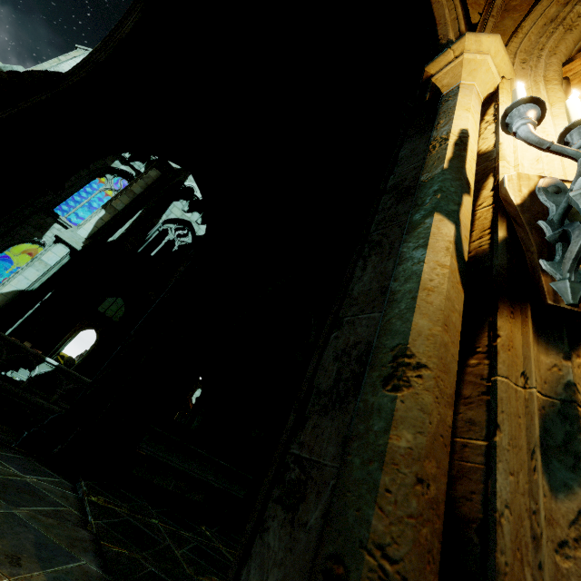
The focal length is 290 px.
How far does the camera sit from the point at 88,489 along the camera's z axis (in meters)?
2.75

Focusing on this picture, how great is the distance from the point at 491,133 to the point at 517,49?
1136 mm

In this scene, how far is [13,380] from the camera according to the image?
35.1 feet

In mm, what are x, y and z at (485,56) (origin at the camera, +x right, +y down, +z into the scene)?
(1129, -1355, 1684)

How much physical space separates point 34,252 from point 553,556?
29481mm

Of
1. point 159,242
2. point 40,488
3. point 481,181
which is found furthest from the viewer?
point 159,242

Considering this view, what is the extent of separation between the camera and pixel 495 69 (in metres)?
1.71

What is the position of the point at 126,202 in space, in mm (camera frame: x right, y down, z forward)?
(-7681, -4106, 13617)

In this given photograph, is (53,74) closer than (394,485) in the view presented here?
No

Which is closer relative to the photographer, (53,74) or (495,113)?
(495,113)

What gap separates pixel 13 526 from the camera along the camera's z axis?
60.4 inches

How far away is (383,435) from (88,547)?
2125mm

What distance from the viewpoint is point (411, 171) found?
185 cm

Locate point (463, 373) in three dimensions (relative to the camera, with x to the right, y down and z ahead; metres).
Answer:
(0.47, 0.23, 0.80)

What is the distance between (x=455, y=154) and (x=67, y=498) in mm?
3635

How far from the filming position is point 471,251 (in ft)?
3.50

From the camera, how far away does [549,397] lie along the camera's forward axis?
2.31 feet

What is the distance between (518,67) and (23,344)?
14.0 m

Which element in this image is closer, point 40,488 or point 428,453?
point 428,453

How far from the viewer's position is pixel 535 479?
0.58 meters

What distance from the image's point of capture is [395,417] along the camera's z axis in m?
0.64

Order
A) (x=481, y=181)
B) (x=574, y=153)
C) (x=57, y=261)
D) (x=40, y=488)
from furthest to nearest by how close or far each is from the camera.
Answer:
(x=57, y=261) → (x=40, y=488) → (x=481, y=181) → (x=574, y=153)

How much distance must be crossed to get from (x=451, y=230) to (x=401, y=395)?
0.62m
